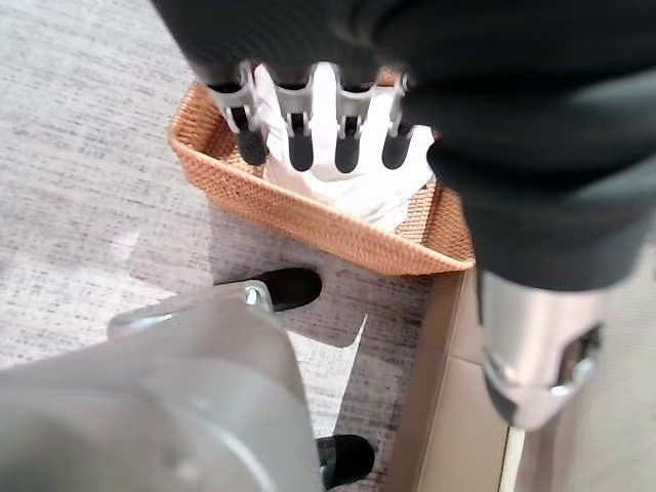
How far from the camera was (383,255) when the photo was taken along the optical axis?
0.44m

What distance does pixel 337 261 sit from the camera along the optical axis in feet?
2.03

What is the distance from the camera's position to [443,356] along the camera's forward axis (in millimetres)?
424

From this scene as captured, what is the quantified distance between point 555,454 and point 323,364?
363 millimetres

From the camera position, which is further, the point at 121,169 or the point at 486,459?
the point at 121,169

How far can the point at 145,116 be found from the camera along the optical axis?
1.941 feet

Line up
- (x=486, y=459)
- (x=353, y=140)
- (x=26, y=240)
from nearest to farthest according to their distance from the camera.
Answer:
1. (x=353, y=140)
2. (x=486, y=459)
3. (x=26, y=240)

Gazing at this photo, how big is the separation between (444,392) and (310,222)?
0.28 meters

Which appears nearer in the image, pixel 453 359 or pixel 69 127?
pixel 453 359

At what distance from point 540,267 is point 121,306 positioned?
63.5 cm

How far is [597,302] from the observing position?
0.07 meters

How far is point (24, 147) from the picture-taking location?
0.56m

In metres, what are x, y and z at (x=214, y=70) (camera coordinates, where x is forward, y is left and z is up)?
(0.084, 0.031, 0.051)

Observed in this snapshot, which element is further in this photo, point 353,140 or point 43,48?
point 43,48

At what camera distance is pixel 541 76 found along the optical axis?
0.166 ft

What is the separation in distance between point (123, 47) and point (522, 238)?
2.668ft

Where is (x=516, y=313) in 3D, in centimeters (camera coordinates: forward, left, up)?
(8.4, -4.7, -1.3)

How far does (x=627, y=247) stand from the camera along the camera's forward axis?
64 mm

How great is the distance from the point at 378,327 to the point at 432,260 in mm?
257

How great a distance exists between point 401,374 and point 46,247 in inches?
25.84

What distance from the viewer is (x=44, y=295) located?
53.2 centimetres

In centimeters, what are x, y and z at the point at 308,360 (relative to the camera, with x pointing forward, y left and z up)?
(58.9, 5.1, -17.6)

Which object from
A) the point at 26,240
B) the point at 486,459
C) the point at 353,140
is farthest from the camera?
the point at 26,240
